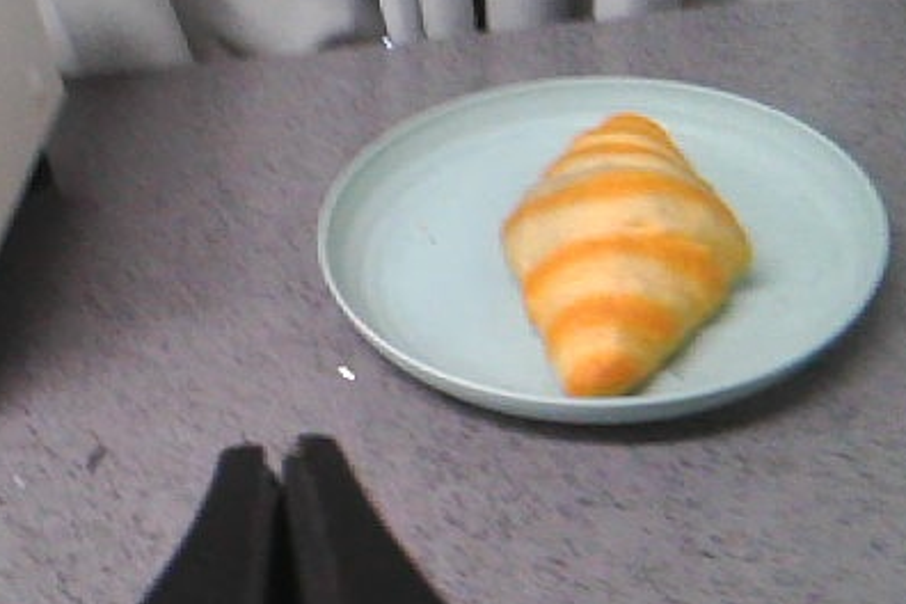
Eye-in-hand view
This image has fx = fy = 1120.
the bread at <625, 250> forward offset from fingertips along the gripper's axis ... 24.9 cm
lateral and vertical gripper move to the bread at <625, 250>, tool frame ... Right by 11.6 cm, down by 7.1 cm
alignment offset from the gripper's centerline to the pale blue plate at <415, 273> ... Right by 5.4 cm, down by 10.7 cm
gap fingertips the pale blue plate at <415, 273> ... 33.7 cm
